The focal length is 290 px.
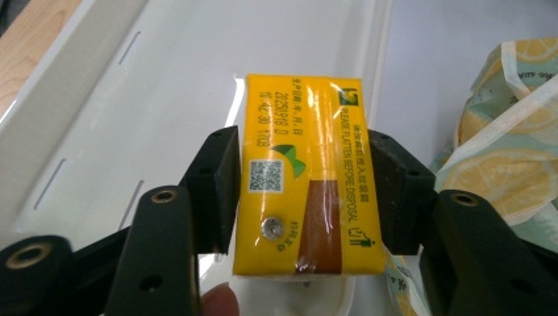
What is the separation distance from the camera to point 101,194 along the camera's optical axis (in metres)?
0.185

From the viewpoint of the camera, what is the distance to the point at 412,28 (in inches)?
10.12

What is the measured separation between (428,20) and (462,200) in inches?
9.84

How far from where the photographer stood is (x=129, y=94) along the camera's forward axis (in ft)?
0.697

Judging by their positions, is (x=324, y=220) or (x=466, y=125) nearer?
(x=324, y=220)

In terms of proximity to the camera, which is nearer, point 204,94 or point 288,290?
point 288,290

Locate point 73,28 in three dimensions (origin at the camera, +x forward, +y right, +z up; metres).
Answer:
(0.187, -0.136, 0.086)

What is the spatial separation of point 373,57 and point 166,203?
0.221 meters

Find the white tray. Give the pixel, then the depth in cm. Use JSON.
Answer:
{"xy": [130, 99], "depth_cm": 21.1}

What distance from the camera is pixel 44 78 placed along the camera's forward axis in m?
0.174

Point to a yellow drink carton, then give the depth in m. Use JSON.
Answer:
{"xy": [305, 178], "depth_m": 0.089}

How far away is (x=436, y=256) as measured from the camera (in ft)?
0.236

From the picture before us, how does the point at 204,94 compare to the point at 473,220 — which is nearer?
the point at 473,220

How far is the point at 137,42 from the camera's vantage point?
229 millimetres

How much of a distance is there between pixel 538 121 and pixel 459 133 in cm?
4.2

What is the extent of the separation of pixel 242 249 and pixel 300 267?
0.057 feet

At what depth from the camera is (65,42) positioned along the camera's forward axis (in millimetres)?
182

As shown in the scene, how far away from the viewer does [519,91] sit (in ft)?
0.464

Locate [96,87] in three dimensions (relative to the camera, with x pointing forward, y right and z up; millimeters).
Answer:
(212, -136, 53)

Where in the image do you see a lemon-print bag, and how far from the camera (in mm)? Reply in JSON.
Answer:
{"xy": [507, 163], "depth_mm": 132}
